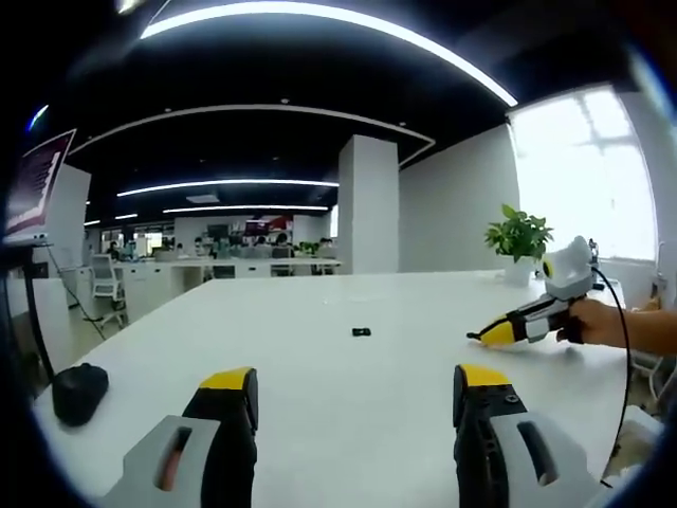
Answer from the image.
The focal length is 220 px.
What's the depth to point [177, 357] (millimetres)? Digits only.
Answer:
206
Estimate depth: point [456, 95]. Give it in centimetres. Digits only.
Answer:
187.5
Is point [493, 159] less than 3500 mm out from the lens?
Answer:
Yes
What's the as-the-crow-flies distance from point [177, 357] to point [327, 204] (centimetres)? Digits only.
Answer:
526.4
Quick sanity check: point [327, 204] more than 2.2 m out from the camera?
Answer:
Yes
